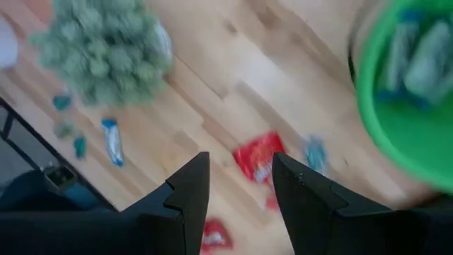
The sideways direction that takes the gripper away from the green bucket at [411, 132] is left.
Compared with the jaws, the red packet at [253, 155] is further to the right in the image.
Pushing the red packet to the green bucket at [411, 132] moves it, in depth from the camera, closer
